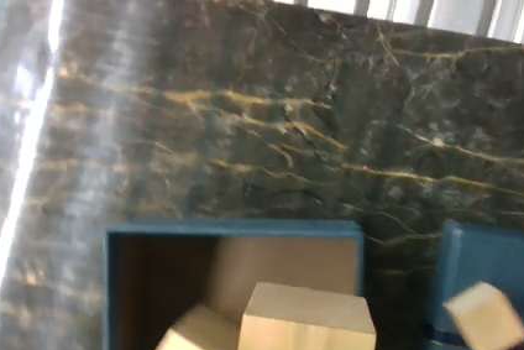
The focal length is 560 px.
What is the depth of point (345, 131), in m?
0.369
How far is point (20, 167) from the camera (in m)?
0.384
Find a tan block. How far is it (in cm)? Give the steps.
Pixel: (486, 319)
Edge pixels: (463, 335), (511, 305)
Apparent size = √((511 - 463)² + (335 - 305)²) = 57 px
Real size ≈ 3.2 cm
Depth = focal length × real size / apparent size = 560 × 3.2 / 57 = 31.4 cm
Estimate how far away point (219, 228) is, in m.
0.327
